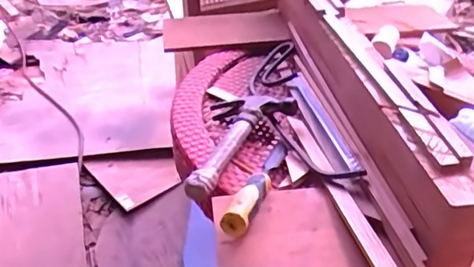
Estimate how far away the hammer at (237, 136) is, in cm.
73.5
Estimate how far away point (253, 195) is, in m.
0.626
